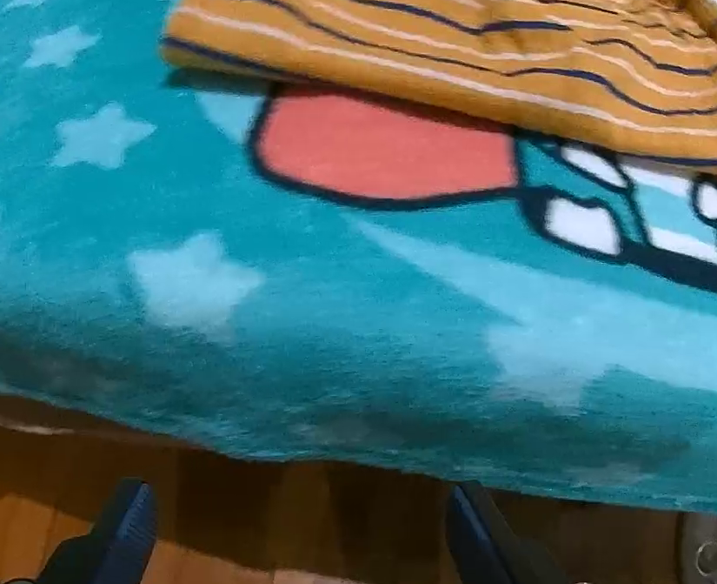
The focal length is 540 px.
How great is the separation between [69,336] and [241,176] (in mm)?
113

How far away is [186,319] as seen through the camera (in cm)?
22.0

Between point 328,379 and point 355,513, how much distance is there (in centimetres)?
73.3

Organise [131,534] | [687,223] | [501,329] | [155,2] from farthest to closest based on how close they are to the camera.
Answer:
[155,2] > [687,223] > [501,329] > [131,534]

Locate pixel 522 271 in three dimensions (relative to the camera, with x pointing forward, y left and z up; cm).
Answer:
(23.1, -7.4, 1.0)

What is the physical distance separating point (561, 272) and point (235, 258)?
5.75 inches

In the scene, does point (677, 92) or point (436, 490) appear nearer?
point (677, 92)

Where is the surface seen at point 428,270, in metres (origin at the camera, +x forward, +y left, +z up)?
(0.227, -0.030, 0.009)

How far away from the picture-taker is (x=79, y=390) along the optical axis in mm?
277

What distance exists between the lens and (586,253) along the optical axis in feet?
0.79

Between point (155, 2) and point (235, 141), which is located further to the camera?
point (155, 2)

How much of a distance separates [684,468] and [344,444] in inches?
7.68

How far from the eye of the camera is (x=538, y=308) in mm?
224

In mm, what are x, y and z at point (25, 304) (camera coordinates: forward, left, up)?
(222, 160, -3)

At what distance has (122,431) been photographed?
0.34m

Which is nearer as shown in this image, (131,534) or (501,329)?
(131,534)

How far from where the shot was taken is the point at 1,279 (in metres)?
0.22

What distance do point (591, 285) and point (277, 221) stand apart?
0.15 m

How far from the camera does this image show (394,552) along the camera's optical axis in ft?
2.77

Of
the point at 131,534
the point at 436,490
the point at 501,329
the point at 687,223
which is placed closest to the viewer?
the point at 131,534

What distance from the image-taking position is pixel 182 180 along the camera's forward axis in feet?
0.80

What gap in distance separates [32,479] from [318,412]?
89.7cm

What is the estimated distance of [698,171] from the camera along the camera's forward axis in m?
0.28
